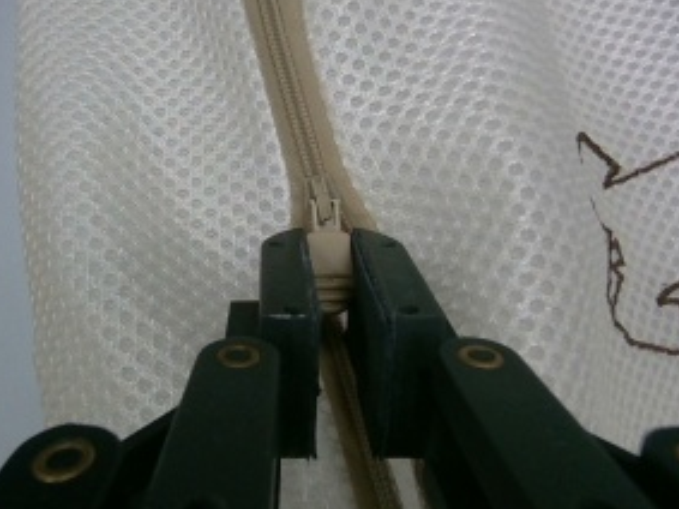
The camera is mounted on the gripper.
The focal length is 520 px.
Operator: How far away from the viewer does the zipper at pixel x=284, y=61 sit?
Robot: 11.9 centimetres
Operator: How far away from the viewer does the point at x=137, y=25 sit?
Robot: 13.7 centimetres
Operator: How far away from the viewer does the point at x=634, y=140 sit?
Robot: 16.9 centimetres
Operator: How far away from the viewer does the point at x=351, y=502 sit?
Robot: 10.4 centimetres
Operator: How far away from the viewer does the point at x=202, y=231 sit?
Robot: 11.4 centimetres
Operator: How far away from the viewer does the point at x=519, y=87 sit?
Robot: 13.2 centimetres
